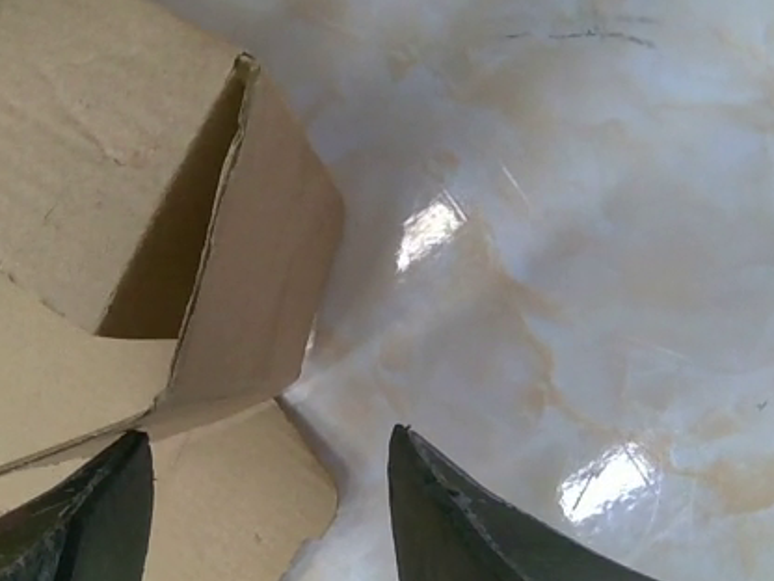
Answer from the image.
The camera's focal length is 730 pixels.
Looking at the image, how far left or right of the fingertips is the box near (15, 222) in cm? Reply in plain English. Relative to the jaws, the side-to-side position of the box is 4.0cm left.
